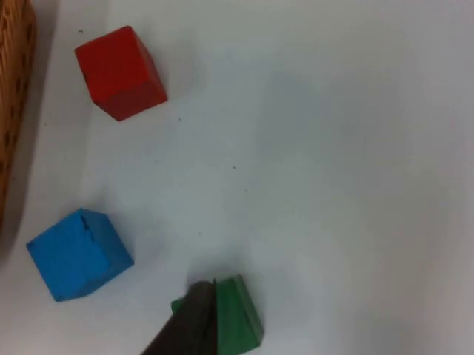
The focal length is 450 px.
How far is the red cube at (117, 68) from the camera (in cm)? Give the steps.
Real size ≈ 6.6 cm
Endpoints: (103, 36), (137, 113)
Apparent size = √((137 − 103)² + (113 − 36)²) = 84 px
Distance = focal length × real size / apparent size = 450 × 6.6 / 84 = 35.4 cm
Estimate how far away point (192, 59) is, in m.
0.391
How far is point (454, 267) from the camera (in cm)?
33.7
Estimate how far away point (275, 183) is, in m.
0.365
